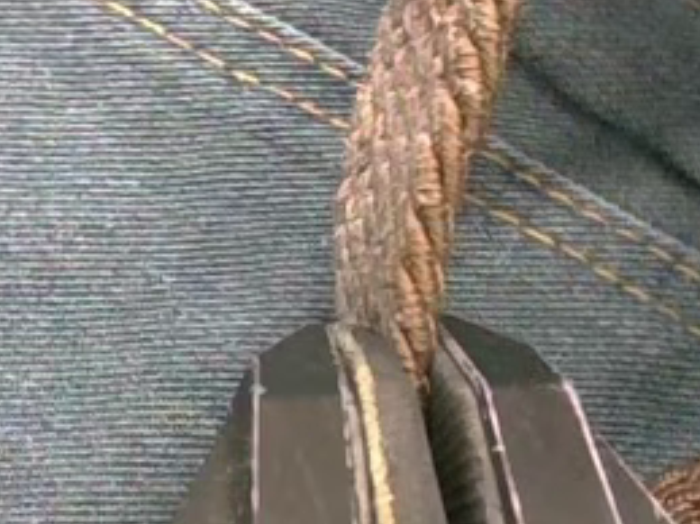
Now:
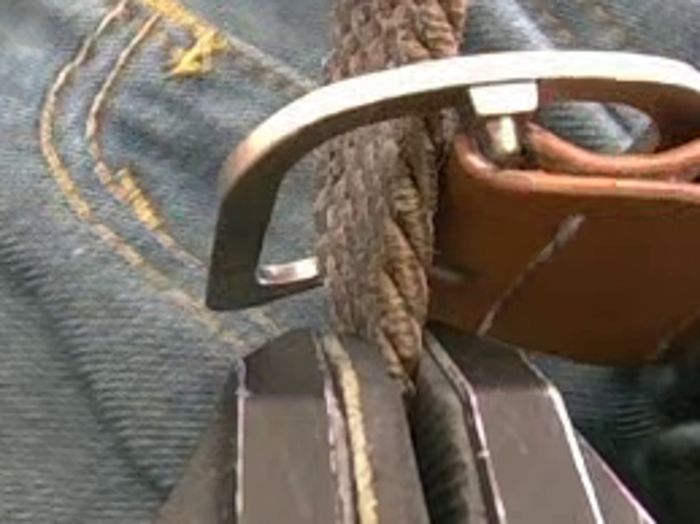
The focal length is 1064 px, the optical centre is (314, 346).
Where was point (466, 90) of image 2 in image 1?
moved
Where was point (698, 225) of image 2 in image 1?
moved
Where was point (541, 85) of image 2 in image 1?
moved
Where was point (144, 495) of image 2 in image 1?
out of view
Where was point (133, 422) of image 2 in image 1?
out of view
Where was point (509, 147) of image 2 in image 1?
moved
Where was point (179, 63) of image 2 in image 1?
out of view
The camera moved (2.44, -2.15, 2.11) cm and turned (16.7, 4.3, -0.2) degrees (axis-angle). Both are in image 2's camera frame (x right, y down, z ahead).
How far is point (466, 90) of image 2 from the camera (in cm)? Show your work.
In image 1: it moved, so can't triangulate
Estimated depth: about 8.4 cm
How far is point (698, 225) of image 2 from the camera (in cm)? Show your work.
In image 1: it moved, so can't triangulate
Estimated depth: about 8.8 cm
